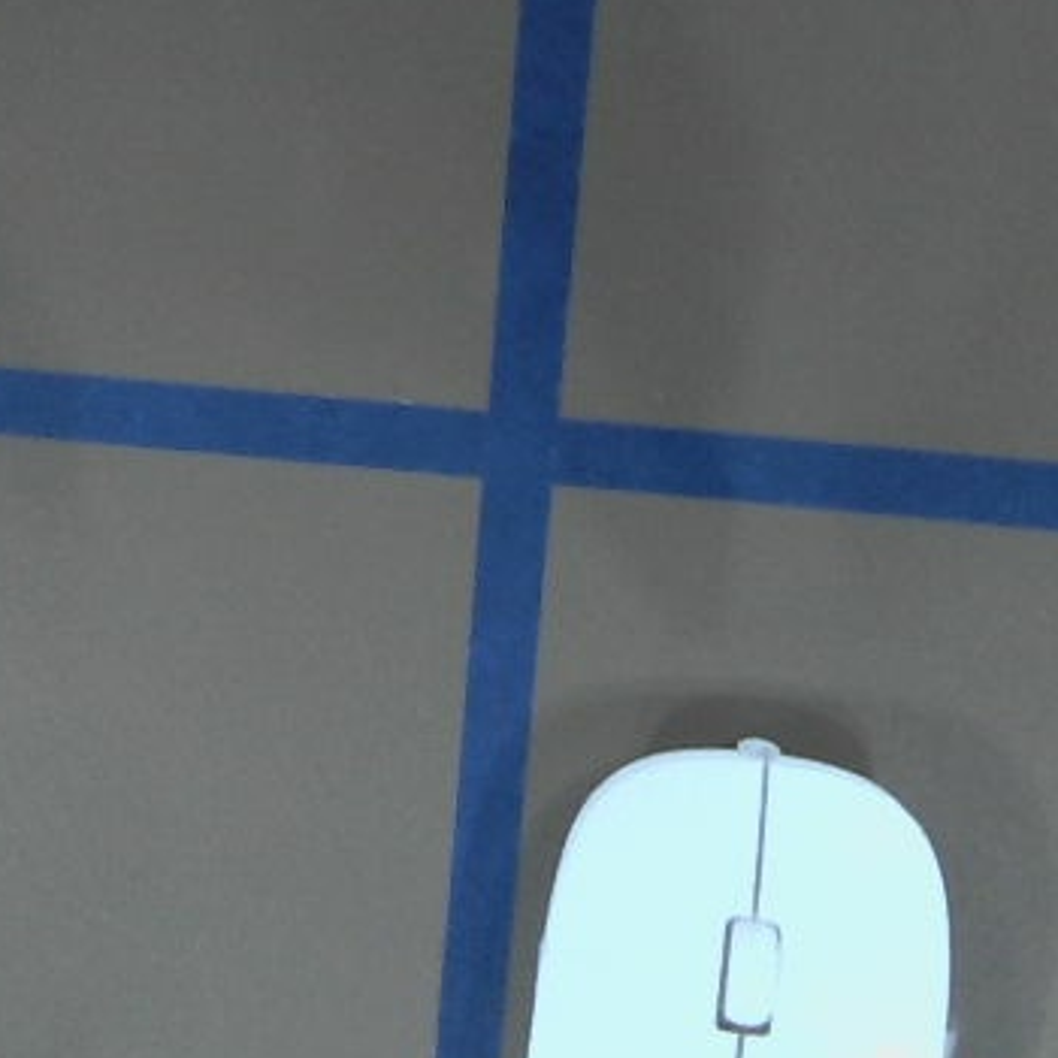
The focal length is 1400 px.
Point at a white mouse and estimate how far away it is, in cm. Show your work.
Pixel: (745, 941)
Opposite edges: (548, 917), (947, 917)
Size in pixels = 947 - 548 = 399 px
True size ≈ 5.4 cm
Depth = focal length * true size / size in pixels = 1400 * 5.4 / 399 = 18.9 cm
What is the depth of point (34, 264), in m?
0.197
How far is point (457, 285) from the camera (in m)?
0.195
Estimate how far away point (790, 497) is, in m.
0.199
